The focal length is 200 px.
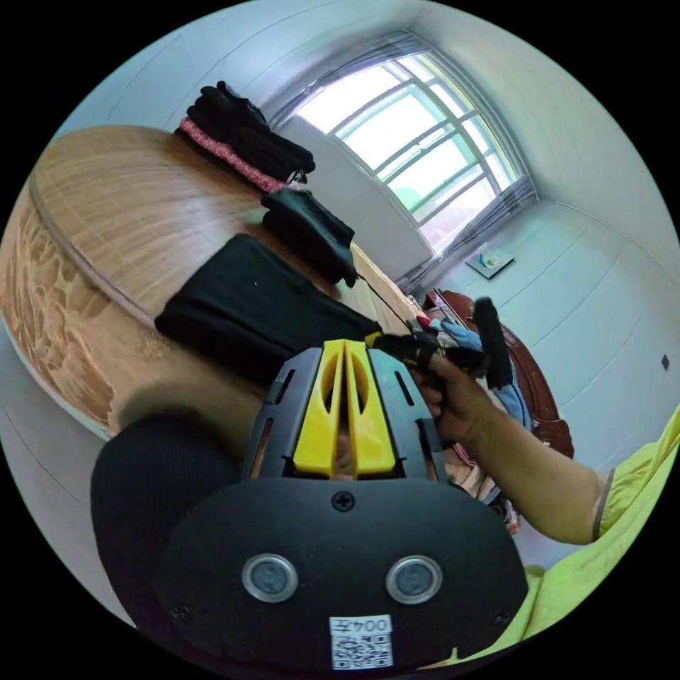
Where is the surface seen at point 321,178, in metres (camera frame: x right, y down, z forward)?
(-0.319, -2.646, 2.502)

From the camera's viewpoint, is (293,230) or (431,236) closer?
(293,230)

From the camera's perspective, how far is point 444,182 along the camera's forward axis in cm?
260.2

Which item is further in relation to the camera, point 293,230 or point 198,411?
point 293,230

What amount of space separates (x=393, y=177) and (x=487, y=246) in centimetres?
215.0

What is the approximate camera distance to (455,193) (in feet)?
8.739

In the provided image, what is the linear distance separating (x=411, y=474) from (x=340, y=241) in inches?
38.36

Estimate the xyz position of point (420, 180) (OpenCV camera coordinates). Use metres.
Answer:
(1.395, -2.917, 2.650)

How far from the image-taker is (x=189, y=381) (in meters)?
0.192

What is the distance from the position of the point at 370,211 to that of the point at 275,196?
303.5 centimetres

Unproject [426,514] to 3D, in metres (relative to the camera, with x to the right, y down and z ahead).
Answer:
(0.024, 0.047, 0.041)

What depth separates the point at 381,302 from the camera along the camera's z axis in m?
1.252

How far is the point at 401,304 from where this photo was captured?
1971 millimetres

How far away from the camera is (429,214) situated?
9.917ft

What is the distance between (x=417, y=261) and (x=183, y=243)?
3.974 meters

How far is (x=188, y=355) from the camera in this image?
0.648 feet

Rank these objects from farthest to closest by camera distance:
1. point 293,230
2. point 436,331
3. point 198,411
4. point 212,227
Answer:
point 436,331, point 293,230, point 212,227, point 198,411

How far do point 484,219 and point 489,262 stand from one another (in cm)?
91.0

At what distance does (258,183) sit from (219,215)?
57.5cm

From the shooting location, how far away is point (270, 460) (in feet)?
0.198

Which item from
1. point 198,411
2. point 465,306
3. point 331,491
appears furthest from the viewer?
point 465,306

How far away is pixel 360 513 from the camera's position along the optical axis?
0.043 m
